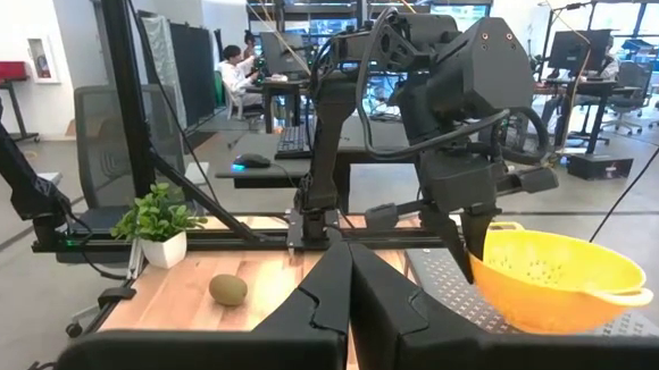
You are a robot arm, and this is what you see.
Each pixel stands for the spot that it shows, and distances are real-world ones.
### Between the point at 640,118 and the point at 512,100, how far is it? Use a full sentence.
The point at 640,118 lies at a distance from the point at 512,100 of about 6.650 m.

### Looking at this photo, what's the depth of the point at 512,100? Use a full sentence.
Relative to the camera, the point at 512,100 sits at a depth of 0.306 m.

### Are the camera and the point at 377,72 more than 0.3 m apart? Yes or no?
Yes.

